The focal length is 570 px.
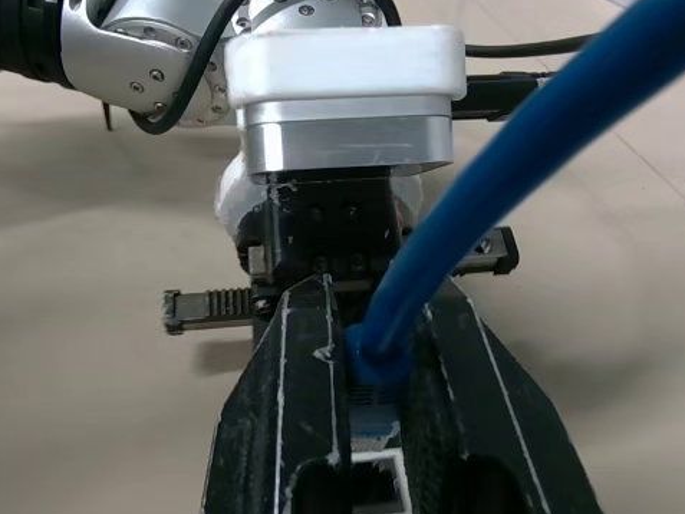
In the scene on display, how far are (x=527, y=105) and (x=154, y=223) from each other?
0.200 metres

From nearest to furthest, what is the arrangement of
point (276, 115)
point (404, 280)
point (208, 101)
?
point (404, 280)
point (276, 115)
point (208, 101)

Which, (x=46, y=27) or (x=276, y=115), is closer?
(x=276, y=115)

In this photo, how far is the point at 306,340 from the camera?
0.072 m

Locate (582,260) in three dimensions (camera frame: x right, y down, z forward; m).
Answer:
(0.092, 0.001, 0.224)

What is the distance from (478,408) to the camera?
0.064m

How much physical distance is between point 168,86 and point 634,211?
0.647 feet

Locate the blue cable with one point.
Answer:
(546, 124)

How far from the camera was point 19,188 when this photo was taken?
24.0 cm

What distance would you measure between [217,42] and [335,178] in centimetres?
7.4

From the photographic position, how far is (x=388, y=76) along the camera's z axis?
0.111 metres

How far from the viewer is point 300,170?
12.0cm

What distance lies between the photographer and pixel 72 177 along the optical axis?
0.806 ft

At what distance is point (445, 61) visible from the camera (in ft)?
0.367

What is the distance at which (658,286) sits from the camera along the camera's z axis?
0.217 meters

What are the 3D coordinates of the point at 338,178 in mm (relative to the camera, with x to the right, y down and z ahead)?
(-1, -19, 135)

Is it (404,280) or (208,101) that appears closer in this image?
(404,280)

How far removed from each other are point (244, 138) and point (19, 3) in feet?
0.391
